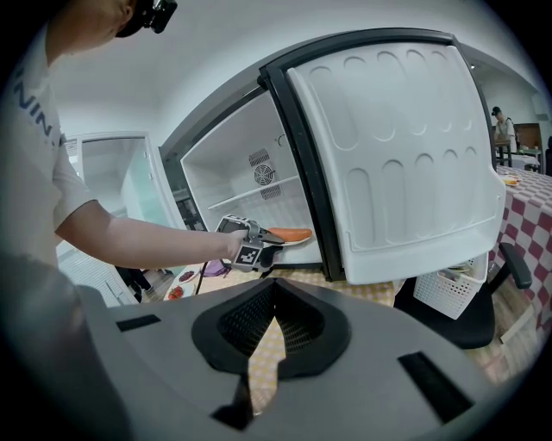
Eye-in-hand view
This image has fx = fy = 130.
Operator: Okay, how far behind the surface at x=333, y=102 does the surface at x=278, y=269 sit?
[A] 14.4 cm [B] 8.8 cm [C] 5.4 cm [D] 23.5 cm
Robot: [D]
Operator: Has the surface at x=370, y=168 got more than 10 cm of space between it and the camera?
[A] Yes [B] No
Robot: [A]
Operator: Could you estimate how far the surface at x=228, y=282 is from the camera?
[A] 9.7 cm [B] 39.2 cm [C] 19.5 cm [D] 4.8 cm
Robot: [B]
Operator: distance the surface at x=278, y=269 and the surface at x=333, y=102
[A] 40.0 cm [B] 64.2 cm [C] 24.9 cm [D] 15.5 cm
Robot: [A]
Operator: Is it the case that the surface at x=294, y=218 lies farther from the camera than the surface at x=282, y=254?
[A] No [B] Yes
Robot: [B]
